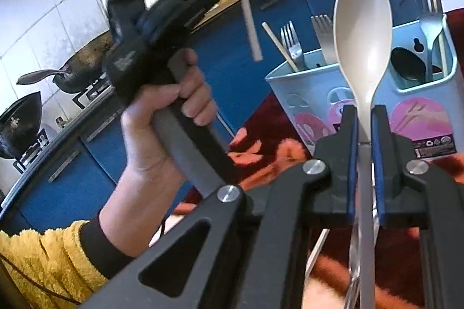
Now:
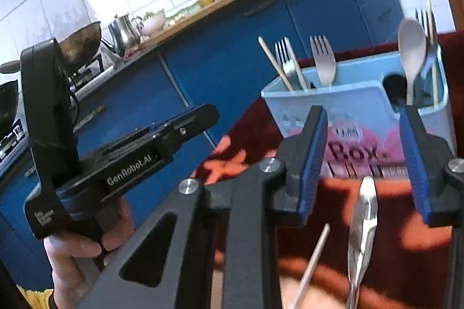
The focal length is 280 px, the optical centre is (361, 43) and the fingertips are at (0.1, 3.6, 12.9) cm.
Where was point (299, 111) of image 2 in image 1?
[304, 93]
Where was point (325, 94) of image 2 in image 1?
[328, 72]
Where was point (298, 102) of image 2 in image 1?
[302, 84]
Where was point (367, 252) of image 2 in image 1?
[368, 243]
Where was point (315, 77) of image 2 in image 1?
[320, 58]
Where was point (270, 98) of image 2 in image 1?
[274, 81]
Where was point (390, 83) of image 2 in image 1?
[398, 57]
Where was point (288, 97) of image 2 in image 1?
[291, 78]
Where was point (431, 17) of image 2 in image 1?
out of view
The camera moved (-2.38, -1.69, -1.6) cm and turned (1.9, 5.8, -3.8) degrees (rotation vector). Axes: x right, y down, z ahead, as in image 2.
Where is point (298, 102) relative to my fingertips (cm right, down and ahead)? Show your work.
Match in image 1: (302, 84)
Lens distortion: small
With the camera's turn undone = (302, 84) rotated by (-1.9, -5.8, 3.8) degrees = (268, 90)
Parallax in x = 268 - 298 = -30 px
Pixels from centre = 268 - 361 = -93 px
Depth = (focal length · move right - pixels from centre · move ahead) / parallax = (280 · (-2.38) - (-93) · (-1.6)) / (-30) = (-666.4 - 148.8) / (-30) = -815.2 / (-30) = 27.2 cm
Right of the camera ≈ -6.4 cm
Down from the camera ≈ 6.0 cm
Offset = (right, down, depth) - fingertips = (-6.4, 6.0, 27.2) - (0.1, 3.6, 12.9) = (-6.5, 2.4, 14.3) cm
Would the fingertips close on that exact spot? no
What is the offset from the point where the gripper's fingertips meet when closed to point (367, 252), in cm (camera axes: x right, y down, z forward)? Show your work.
Match in image 1: (368, 243)
Lens distortion: large, but it mostly cancels out here
With the camera's turn undone = (368, 243) rotated by (-1.9, -5.8, 3.8) degrees = (325, 258)
Parallax in x = 325 - 367 = -42 px
Pixels from centre = 325 - 361 = -36 px
Depth = (focal length · move right - pixels from centre · move ahead) / parallax = (280 · (-2.38) - (-36) · (-1.6)) / (-42) = (-666.4 - 57.6) / (-42) = -724 / (-42) = 17.2 cm
Right of the camera ≈ 0.4 cm
Down from the camera ≈ 16.3 cm
Offset = (right, down, depth) - fingertips = (0.4, 16.3, 17.2) - (0.1, 3.6, 12.9) = (0.3, 12.7, 4.3) cm
Would the fingertips close on that exact spot? no
